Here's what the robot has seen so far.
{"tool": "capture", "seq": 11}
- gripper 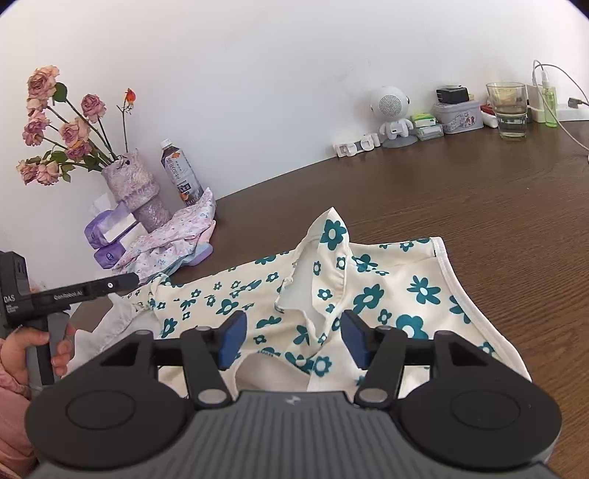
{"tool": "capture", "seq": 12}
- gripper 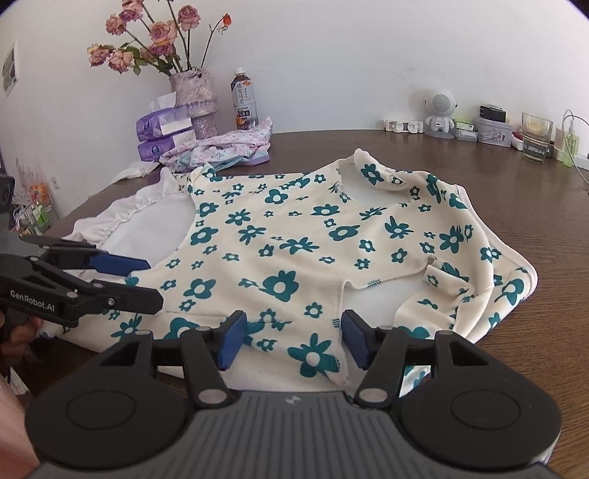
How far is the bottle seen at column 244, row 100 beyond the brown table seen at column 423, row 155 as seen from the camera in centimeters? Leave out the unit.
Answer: 21.5
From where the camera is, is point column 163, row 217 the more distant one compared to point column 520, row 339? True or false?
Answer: true
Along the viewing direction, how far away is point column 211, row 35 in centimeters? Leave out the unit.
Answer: 56.0
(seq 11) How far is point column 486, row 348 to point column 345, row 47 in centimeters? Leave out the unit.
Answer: 62.2
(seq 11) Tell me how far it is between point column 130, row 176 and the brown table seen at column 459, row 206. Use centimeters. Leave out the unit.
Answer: 72.8
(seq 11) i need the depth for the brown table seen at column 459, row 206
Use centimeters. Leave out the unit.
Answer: 29.2
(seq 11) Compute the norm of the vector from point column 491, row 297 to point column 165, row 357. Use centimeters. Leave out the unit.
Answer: 22.7
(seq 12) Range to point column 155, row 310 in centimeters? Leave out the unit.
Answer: 18.1
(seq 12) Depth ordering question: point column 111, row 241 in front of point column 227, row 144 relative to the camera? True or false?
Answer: true
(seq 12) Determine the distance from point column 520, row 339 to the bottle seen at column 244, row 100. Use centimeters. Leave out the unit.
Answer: 77.8
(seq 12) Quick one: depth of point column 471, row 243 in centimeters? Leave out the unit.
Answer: 18.2
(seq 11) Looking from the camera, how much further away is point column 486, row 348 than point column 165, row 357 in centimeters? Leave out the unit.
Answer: 7.2
